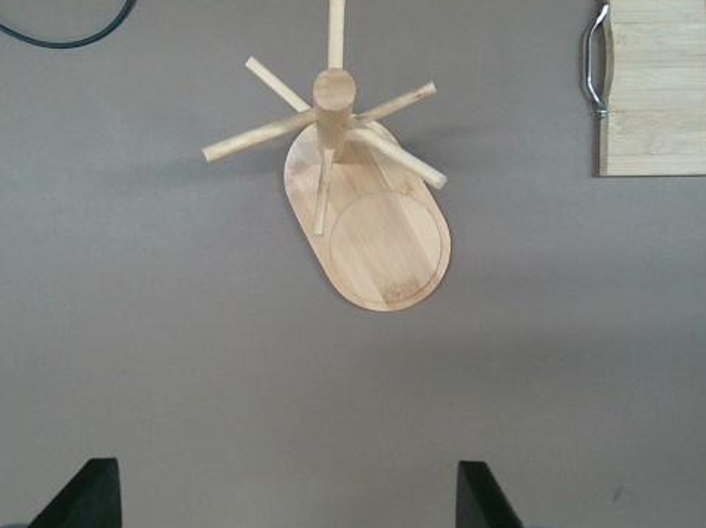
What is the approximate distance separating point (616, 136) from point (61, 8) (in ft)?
1.960

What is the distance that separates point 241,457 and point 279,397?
8.2 centimetres

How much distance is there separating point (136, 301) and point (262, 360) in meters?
0.151

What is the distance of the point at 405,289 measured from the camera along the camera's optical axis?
61.8cm

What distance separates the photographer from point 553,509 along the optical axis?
0.654 m

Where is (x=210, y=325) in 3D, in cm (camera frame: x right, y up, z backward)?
(-15.6, -6.7, -61.9)

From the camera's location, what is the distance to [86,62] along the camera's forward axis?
59.3 cm

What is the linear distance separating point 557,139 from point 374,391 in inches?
13.27

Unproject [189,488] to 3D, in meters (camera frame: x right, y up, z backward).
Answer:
(-0.184, -0.254, -0.629)

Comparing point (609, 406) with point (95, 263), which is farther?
point (609, 406)

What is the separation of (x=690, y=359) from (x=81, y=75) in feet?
2.401

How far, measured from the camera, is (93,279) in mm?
608

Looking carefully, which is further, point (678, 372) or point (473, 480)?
point (678, 372)

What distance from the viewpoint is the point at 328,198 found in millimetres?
604

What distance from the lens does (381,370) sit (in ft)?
2.075

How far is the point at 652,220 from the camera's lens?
63.7 centimetres

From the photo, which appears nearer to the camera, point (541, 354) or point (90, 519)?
point (90, 519)

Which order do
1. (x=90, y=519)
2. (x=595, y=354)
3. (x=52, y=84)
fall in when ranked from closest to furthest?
(x=90, y=519), (x=52, y=84), (x=595, y=354)

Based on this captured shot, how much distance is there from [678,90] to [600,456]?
1.325 feet

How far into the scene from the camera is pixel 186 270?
0.613 metres

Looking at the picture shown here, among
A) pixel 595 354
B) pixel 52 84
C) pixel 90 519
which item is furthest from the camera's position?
pixel 595 354

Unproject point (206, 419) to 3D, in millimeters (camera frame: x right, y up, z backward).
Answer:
(-164, -174, -625)

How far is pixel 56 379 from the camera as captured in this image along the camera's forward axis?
2.008 feet
